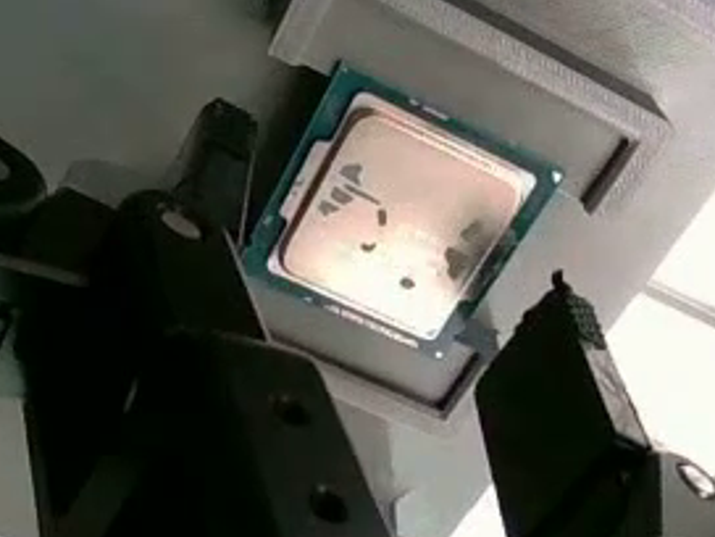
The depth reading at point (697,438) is 203 millimetres.
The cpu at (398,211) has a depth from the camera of 157 millimetres.
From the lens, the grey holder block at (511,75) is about 152 millimetres away.
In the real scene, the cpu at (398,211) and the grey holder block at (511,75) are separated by 26 millimetres, point to point.
